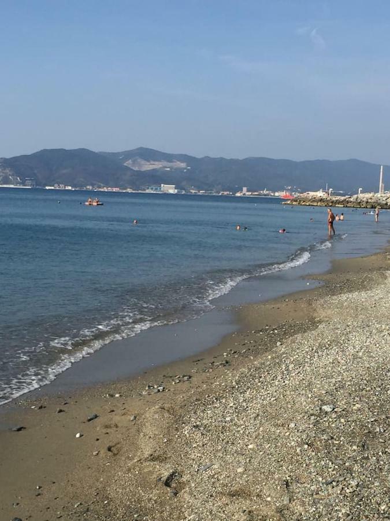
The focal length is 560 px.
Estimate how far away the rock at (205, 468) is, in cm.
706.2
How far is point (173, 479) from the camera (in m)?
6.979
